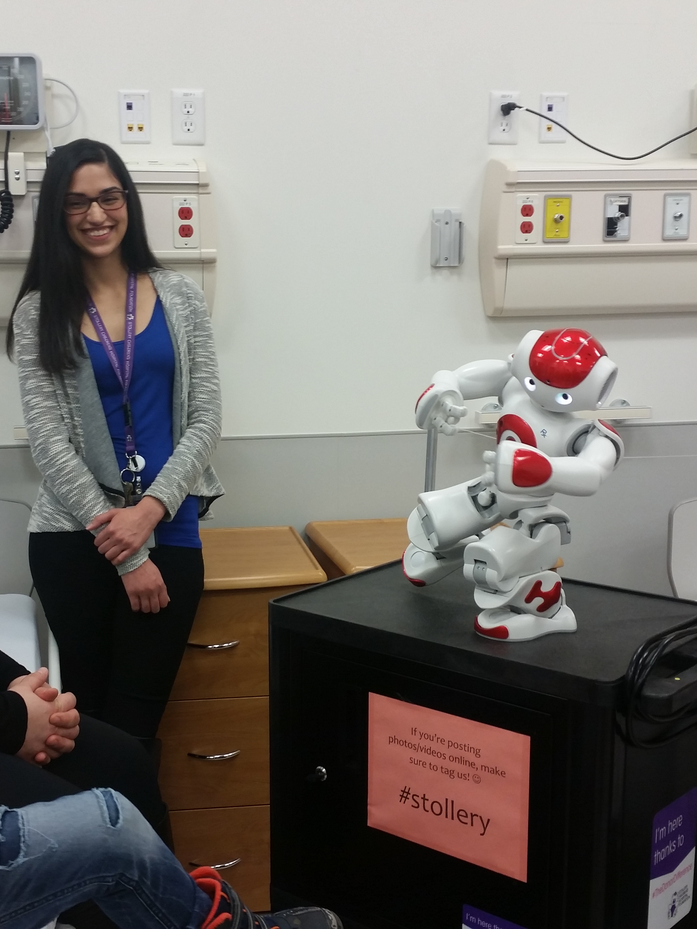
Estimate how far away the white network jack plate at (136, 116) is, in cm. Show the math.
Edges: (133, 90), (134, 143)
Actual size ≈ 12.0 cm
Size in the image = √((134 − 133)² + (143 − 90)²) = 53 px
Focal length ≈ 1040 px
Distance = focal length × actual size / size in the image = 1040 × 12.0 / 53 = 235.5 cm
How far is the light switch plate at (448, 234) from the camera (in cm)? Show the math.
Edges: (446, 208), (446, 267)
Actual size ≈ 14.1 cm
Size in the image = 267 − 208 = 59 px
Distance = focal length × actual size / size in the image = 1040 × 14.1 / 59 = 248.5 cm
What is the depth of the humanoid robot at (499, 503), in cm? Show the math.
Edges: (532, 330), (505, 641)
Actual size ≈ 37.6 cm
Size in the image = √((532 − 505)² + (641 − 330)²) = 312 px
Distance = focal length × actual size / size in the image = 1040 × 37.6 / 312 = 125.3 cm
